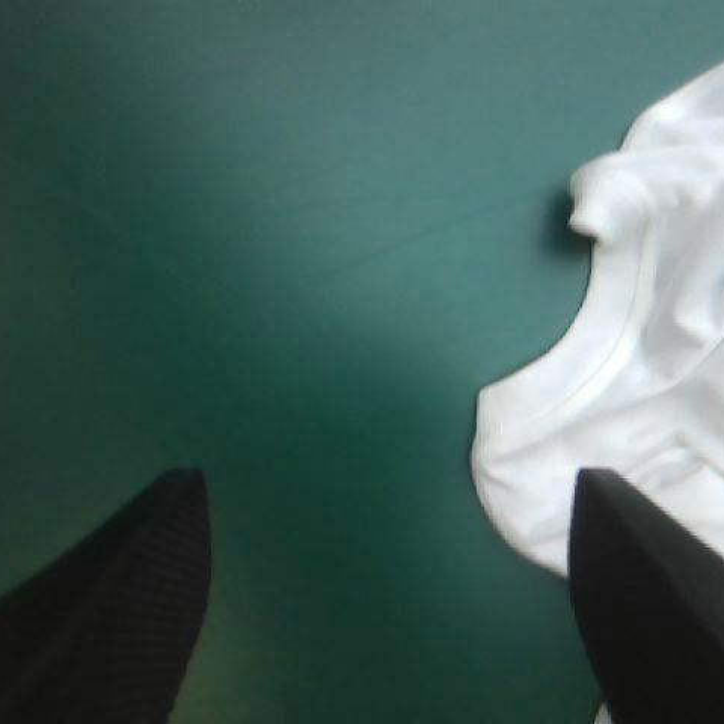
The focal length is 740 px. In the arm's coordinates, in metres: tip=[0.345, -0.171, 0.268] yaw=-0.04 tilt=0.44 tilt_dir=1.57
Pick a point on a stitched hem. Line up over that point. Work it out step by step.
Stitched hem: at (599, 341)
Going straight down, the gripper lands at: (402, 436)
Offset right in the image ≈ 0.082 m
Offset up in the image ≈ 0.036 m
Image right, in the arm's axes = (cos(yaw), sin(yaw)) = (cos(-0.04), sin(-0.04)) = (0.999, -0.040)
Image up, in the arm's axes = (-sin(yaw), cos(yaw)) = (0.040, 0.999)
Move = offset right × image right + offset up × image up = 0.082 × (0.999, -0.040) + 0.036 × (0.040, 0.999) = (0.083, 0.033) m
New position = tip + move = (0.345, -0.171) + (0.083, 0.033) = (0.428, -0.138) m
Distance to move = √(0.083² + 0.033²) = 0.089 m
Lined up already (within 0.02 m)? 0.089 ≥ 0.02, so no
